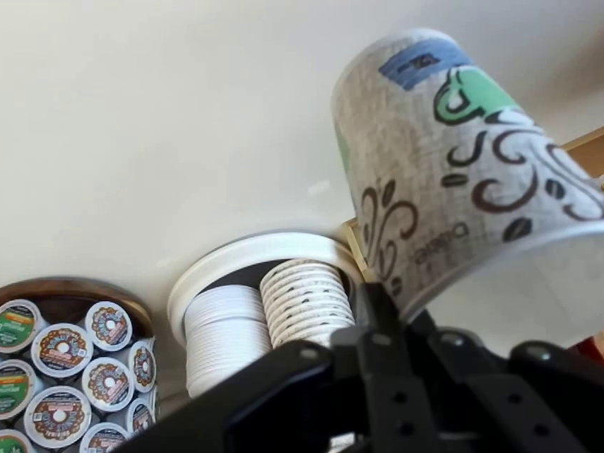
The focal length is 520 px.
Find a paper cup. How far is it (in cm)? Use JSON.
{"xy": [497, 235], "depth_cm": 12.8}
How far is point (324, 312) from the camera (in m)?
0.48
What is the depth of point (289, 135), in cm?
42.4
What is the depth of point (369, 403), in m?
0.09
